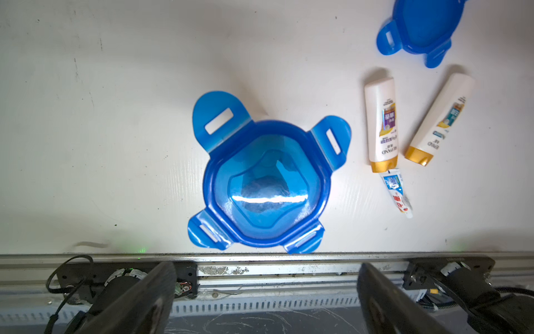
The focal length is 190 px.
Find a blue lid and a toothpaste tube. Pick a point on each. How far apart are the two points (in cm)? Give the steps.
Blue lid: pixel (421, 27), depth ≈ 22.8 cm
Toothpaste tube: pixel (392, 176), depth ≈ 28.9 cm
Gap across the image ≈ 17.5 cm
Depth gap = 28.9 − 22.8 = 6.1 cm
Distance = √(gap across the image² + depth gap²) = √(17.5² + 6.1²) = 18.5 cm
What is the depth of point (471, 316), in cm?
31.1
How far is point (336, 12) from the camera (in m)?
0.219
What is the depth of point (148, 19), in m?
0.201
